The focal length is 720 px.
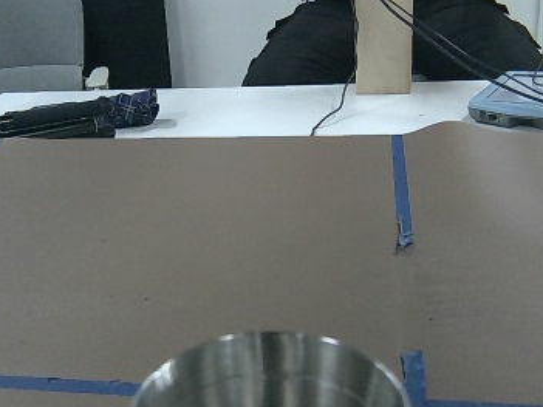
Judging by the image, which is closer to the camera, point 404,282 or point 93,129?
point 404,282

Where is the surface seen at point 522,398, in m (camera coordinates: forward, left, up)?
(0.309, -0.106, -0.082)

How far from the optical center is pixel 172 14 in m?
2.511

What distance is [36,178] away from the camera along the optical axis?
0.614m

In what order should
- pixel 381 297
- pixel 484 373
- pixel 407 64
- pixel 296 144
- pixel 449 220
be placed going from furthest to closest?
pixel 407 64 > pixel 296 144 > pixel 449 220 > pixel 381 297 > pixel 484 373

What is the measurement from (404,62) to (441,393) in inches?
38.92

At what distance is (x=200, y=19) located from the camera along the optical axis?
2.508 metres

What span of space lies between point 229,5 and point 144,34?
1.029 ft

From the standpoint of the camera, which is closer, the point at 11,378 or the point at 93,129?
the point at 11,378

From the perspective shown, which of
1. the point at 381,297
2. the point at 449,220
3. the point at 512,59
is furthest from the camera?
the point at 512,59

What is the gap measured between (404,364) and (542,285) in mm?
111

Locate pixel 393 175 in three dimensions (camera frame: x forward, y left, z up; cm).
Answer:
(57.2, -9.6, 2.2)

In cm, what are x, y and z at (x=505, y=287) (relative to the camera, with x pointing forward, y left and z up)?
(39.9, -12.7, -4.6)

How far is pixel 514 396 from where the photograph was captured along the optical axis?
1.017ft

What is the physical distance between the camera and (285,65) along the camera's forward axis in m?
1.453

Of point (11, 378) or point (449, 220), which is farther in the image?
point (449, 220)

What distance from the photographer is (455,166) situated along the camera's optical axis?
0.585 metres

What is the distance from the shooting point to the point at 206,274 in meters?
0.430

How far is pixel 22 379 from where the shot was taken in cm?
33.5

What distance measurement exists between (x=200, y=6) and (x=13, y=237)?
2118 mm

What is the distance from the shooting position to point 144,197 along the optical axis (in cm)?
55.6

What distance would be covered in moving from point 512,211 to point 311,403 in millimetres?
383

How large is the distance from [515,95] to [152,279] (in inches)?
31.78
